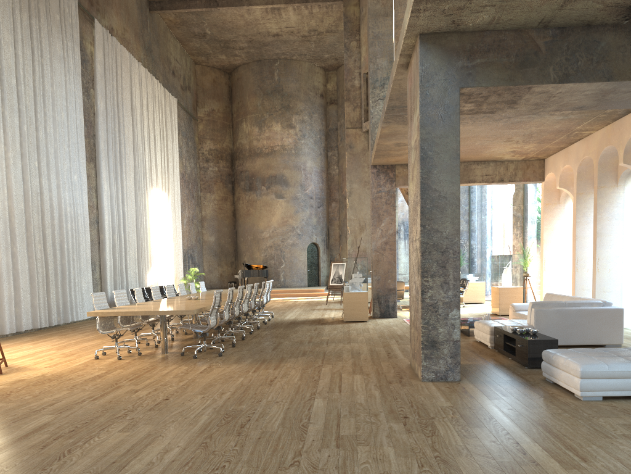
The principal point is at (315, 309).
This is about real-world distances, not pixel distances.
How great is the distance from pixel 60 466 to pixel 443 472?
8.57 ft

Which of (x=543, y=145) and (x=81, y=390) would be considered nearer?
(x=81, y=390)

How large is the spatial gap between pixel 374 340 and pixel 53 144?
377 inches

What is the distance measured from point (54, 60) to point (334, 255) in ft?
57.9

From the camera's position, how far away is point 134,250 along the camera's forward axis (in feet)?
60.2

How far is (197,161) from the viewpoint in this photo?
2706cm

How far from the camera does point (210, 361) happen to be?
7942 mm

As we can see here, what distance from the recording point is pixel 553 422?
178 inches

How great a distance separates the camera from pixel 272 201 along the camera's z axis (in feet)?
89.0

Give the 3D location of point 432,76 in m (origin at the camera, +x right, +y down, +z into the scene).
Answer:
(1.28, -2.56, 5.95)

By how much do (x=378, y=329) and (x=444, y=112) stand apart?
236 inches

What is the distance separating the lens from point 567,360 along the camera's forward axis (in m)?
5.46

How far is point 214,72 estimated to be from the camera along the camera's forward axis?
2756cm

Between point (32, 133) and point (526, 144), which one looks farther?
point (32, 133)

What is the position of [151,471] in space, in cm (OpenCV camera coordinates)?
(-110, 108, 363)

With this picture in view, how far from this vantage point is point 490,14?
5.50m

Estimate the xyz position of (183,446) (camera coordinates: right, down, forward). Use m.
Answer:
(-1.01, 1.04, 4.13)

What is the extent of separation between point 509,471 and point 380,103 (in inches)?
461

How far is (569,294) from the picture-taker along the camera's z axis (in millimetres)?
26240

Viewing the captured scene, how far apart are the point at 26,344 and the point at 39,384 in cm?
429

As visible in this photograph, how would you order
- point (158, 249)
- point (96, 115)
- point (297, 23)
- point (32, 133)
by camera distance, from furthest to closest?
point (297, 23) → point (158, 249) → point (96, 115) → point (32, 133)

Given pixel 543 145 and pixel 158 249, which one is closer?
pixel 543 145

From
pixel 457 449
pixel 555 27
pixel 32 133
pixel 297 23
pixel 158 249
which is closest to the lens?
pixel 457 449
